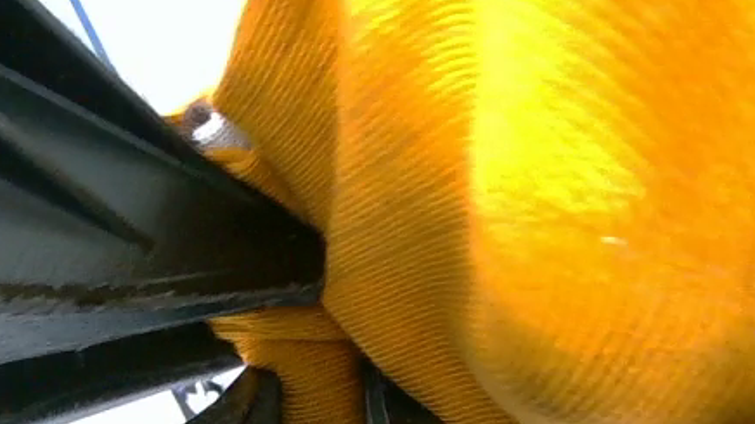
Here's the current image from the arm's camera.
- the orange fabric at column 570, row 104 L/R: right
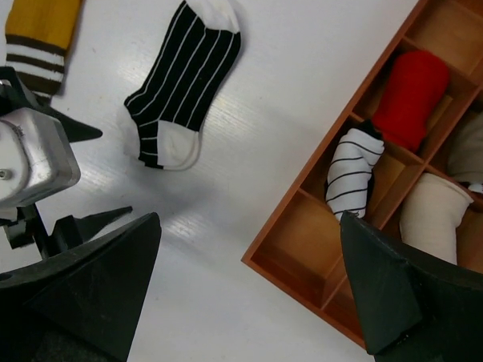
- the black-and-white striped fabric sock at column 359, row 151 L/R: right
